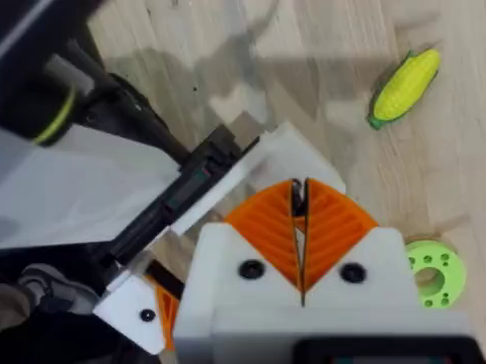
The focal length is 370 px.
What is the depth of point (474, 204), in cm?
42.2
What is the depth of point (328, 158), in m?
0.40
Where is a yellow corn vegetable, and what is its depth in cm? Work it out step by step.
Location: (404, 87)
Endpoints: (373, 127), (435, 49)
Size in pixels = sqrt((435 - 373)**2 + (127 - 49)**2) = 100 px
Real size ~ 9.4 cm
Depth = focal length * real size / size in pixels = 370 * 9.4 / 100 = 34.8 cm
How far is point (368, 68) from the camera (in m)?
0.38
